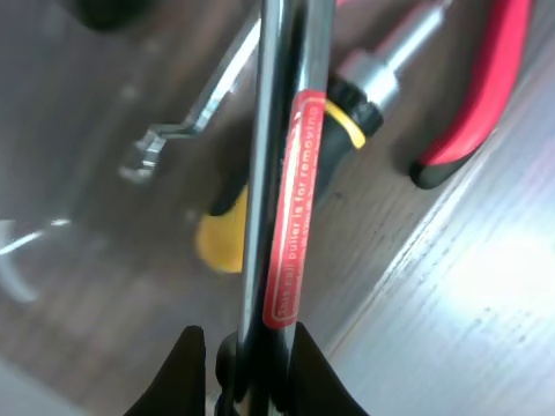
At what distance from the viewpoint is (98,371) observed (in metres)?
0.166

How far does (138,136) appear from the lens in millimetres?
142

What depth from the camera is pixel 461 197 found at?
141mm

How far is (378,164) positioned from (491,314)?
0.243 feet

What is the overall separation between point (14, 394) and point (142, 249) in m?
0.105

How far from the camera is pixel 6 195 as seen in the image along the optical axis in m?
0.150

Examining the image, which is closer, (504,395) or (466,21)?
(466,21)

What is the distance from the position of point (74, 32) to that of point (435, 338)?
18.2 centimetres

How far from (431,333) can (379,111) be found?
9.2 centimetres

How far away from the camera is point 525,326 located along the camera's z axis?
149 mm

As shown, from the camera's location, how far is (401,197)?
0.141 meters

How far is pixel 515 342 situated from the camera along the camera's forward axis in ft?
0.495

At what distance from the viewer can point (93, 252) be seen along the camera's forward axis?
0.153 metres

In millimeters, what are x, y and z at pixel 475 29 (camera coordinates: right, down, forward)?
(66, -60, 128)

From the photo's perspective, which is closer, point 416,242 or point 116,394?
point 416,242

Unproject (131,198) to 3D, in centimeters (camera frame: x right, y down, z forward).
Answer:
(-5.8, -0.4, 14.7)

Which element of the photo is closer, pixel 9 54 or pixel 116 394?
pixel 9 54
